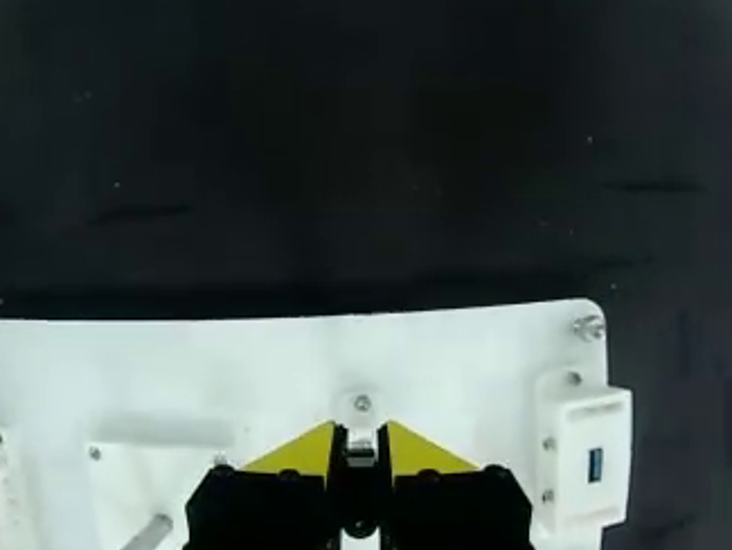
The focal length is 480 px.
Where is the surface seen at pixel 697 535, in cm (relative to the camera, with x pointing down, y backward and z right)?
(12.6, -16.0, 15.4)

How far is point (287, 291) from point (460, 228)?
0.214 feet

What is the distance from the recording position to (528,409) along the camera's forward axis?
0.516 feet

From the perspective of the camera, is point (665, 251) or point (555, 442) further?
point (665, 251)

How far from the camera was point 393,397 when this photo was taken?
156mm

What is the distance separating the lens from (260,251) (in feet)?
0.540

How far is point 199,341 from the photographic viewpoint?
0.155 metres

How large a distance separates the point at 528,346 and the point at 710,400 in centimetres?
10.1

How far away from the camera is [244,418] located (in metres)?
0.153

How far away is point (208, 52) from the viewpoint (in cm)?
17.1

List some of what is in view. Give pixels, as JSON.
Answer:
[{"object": "thin black plug", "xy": [356, 488]}]

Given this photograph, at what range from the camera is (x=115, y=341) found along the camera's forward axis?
0.504 feet

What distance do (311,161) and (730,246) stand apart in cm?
19.1

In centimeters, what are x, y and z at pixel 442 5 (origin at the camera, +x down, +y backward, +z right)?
(-11.4, -17.8, 3.2)

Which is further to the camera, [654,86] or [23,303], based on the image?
[654,86]

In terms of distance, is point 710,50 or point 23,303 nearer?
point 23,303

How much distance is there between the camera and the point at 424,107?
0.173 metres

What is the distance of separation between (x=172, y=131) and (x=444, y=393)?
0.139 meters
